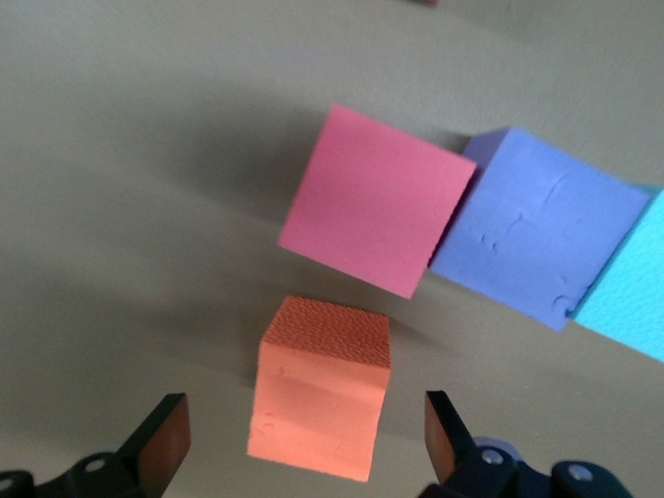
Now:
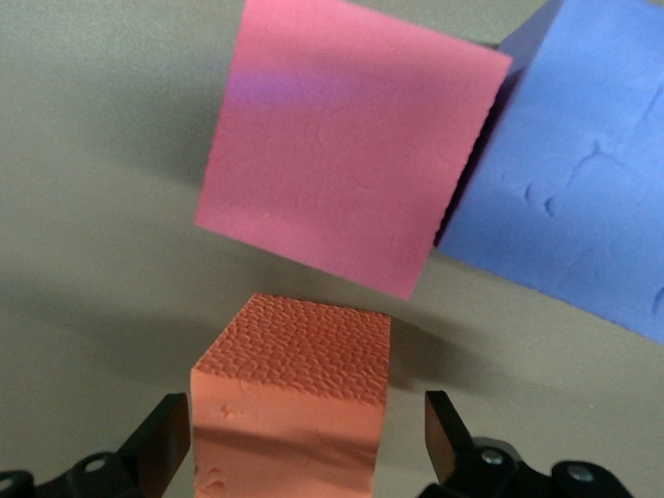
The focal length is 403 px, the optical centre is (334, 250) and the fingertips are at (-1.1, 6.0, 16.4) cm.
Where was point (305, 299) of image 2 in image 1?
[325, 301]
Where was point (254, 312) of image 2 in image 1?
[292, 308]
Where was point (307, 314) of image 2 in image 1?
[329, 312]
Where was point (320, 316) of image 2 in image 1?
[338, 313]
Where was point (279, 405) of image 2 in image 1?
[320, 367]
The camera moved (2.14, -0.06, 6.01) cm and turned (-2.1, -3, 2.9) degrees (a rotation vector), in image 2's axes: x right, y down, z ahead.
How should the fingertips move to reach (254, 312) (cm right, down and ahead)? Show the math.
Match in image 1: (292, 308)
Lens distortion: small
Corrected for the turn = (292, 308) rotated by (2.1, 3, -2.9) degrees = (316, 294)
Shift in x = 316 - 254 = 62 px
Pixels from centre = 316 - 334 = -18 px
Depth = (focal length * move right - pixels from centre * move ahead) / shift = (403 * 2.14 - (-18) * 6.01) / 62 = (862.42 - (-108.18)) / 62 = 970.6 / 62 = 15.7 cm
Right of the camera = (x - centre x) * depth / focal length = (254 - 334) * 15.7 / 403 = -3.1 cm
Down from the camera = (y - centre y) * depth / focal length = (312 - 250) * 15.7 / 403 = 2.4 cm
Offset = (right, down, depth) - fingertips = (-3.1, 2.4, 15.7) - (-1.1, 6.0, 16.4) = (-2.0, -3.6, -0.7) cm
Between the fingers? no
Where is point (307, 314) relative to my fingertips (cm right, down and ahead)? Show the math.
Match in image 1: (329, 312)
Lens distortion: small
Corrected for the turn = (329, 312) rotated by (2.1, 3, -2.9) degrees = (353, 297)
Shift in x = 353 - 307 = 46 px
Pixels from centre = 353 - 334 = 19 px
Depth = (focal length * move right - pixels from centre * move ahead) / shift = (403 * 2.14 - 19 * 6.01) / 46 = (862.42 - 114.19) / 46 = 748.23 / 46 = 16.3 cm
Right of the camera = (x - centre x) * depth / focal length = (307 - 334) * 16.3 / 403 = -1.1 cm
Down from the camera = (y - centre y) * depth / focal length = (314 - 250) * 16.3 / 403 = 2.6 cm
Offset = (right, down, depth) - fingertips = (-1.1, 2.6, 16.3) - (-1.1, 6.0, 16.4) = (0.0, -3.4, -0.1) cm
Between the fingers? no
